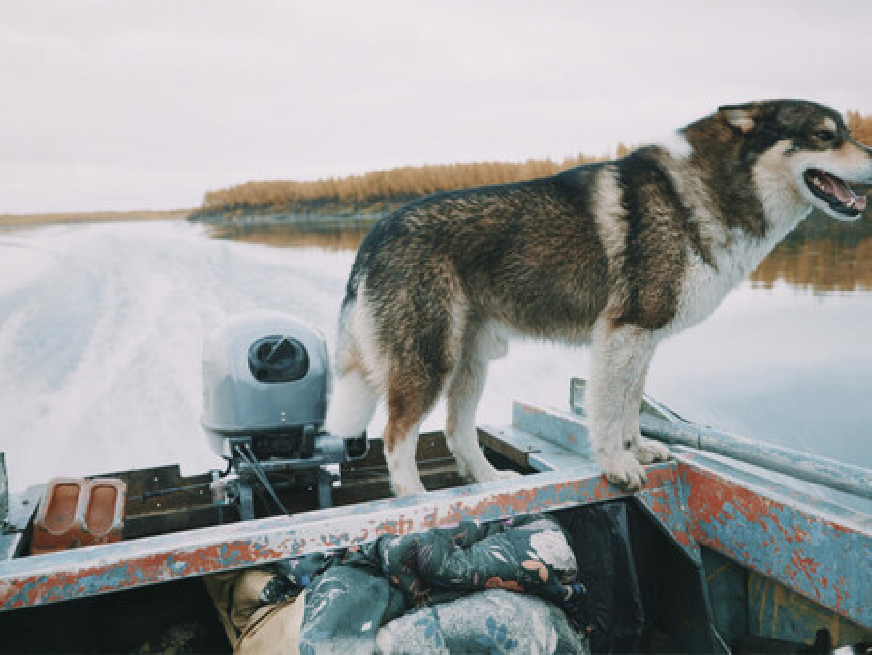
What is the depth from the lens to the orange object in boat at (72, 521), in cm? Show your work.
Opposite edges: (33, 516), (125, 516)
Physical span across the view: about 35.2 cm
Apparent span = 125 - 33 = 92 px
Focal length: about 680 px
Depth = focal length * physical span / apparent span = 680 * 35.2 / 92 = 260.2 cm
